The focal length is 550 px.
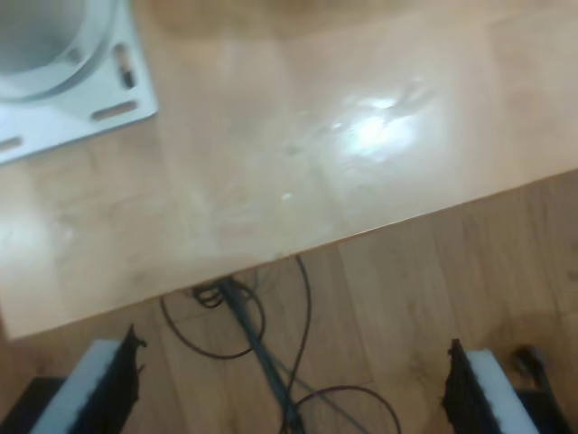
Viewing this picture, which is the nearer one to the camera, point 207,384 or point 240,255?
point 240,255

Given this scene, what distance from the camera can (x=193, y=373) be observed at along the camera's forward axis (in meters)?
1.124

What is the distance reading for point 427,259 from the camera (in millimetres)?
1122

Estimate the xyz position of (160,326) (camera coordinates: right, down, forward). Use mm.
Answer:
(-275, 227, 1122)

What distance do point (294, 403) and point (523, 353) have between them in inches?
18.53

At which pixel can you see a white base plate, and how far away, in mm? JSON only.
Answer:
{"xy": [81, 109], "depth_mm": 350}

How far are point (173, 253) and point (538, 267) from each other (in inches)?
37.85

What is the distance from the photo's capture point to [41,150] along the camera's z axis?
1.152 feet

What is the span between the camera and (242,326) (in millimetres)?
1123

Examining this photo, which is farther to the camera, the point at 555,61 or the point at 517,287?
the point at 517,287

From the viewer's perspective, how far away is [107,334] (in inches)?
44.37

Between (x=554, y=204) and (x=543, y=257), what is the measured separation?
0.109 metres

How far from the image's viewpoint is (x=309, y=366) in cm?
112.7

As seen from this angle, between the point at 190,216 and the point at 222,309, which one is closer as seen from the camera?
the point at 190,216

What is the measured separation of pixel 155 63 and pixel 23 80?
0.079 meters

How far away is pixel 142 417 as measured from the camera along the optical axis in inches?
44.14

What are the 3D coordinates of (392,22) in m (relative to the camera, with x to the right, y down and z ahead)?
(0.062, -0.124, 0.356)

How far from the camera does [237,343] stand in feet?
3.686
